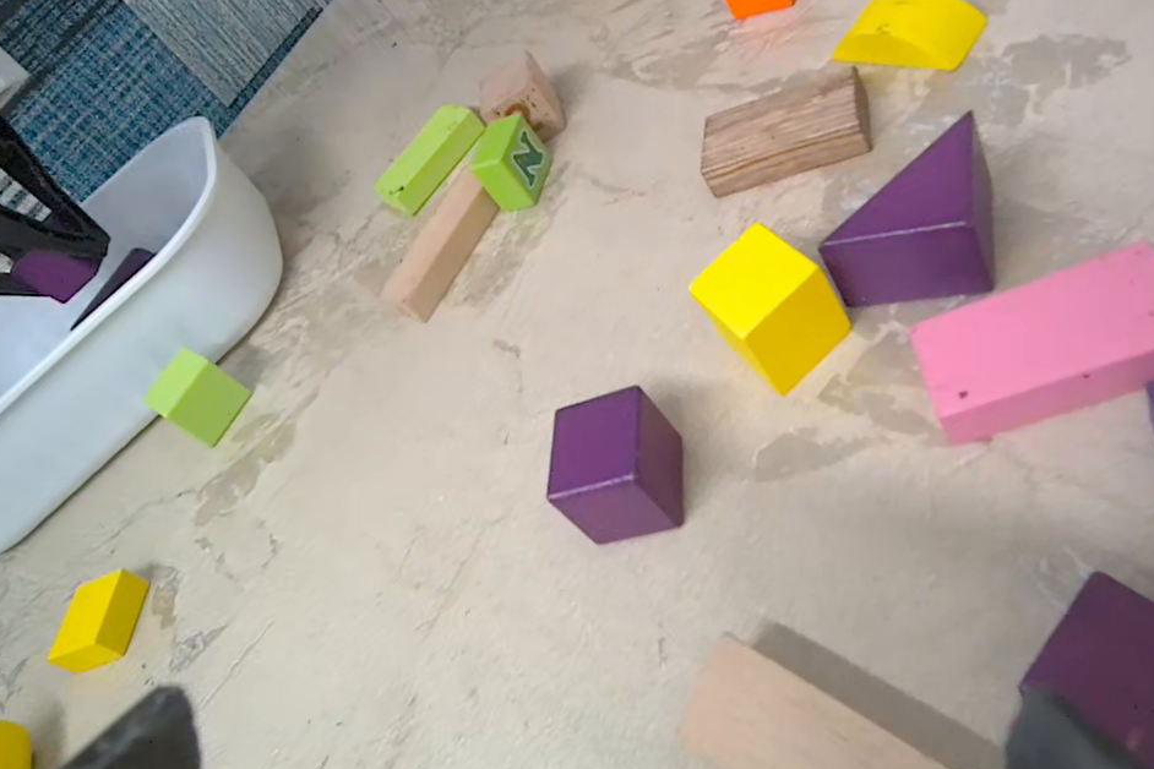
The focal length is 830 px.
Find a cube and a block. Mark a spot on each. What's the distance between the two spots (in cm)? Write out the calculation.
Cube: at (614, 479), depth ≈ 22.6 cm
Block: at (1039, 352), depth ≈ 20.2 cm
Offset across the image ≈ 10.9 cm
Depth offset = 22.6 - 20.2 = 2.4 cm
Distance = sqrt(offset across the image^2 + depth offset^2) = sqrt(10.9^2 + 2.4^2) = 11.2 cm
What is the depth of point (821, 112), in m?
0.295
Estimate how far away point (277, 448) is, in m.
0.371
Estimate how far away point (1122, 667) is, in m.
0.157
